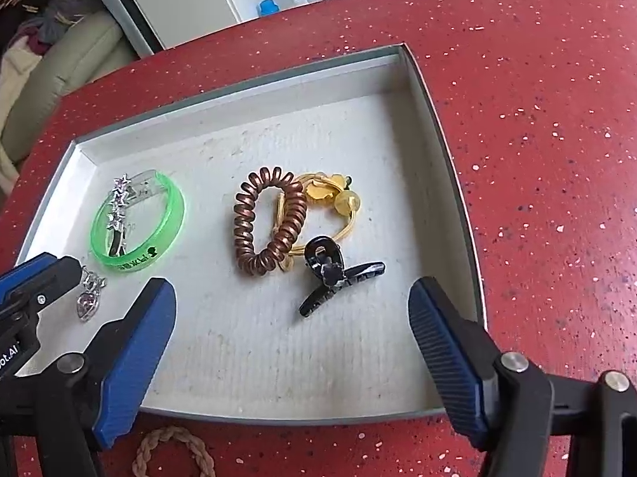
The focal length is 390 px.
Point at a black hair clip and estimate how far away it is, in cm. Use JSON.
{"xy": [324, 255], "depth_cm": 17.6}
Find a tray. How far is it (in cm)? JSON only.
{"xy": [242, 356], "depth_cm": 17.6}
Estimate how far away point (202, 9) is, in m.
0.970
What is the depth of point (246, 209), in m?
0.207
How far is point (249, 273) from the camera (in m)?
0.199
